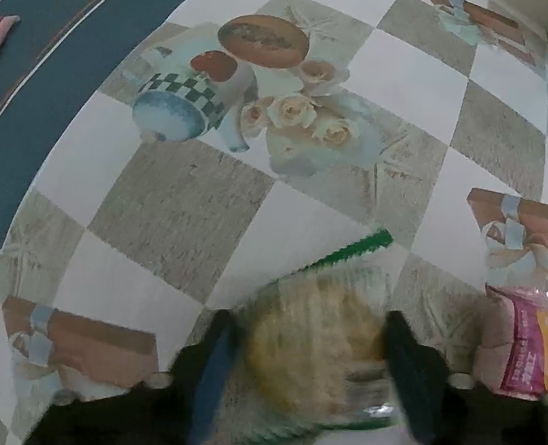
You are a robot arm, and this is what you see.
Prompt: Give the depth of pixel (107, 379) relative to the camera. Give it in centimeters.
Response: It's 11.8 cm away.

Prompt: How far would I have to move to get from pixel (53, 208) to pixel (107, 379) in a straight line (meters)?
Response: Approximately 0.084 m.

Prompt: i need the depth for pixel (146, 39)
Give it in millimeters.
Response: 166 mm, roughly.

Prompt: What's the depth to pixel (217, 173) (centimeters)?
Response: About 14.3 cm from the camera.

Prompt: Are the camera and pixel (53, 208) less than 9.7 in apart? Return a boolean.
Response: True

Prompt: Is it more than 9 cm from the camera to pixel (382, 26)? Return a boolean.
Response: True

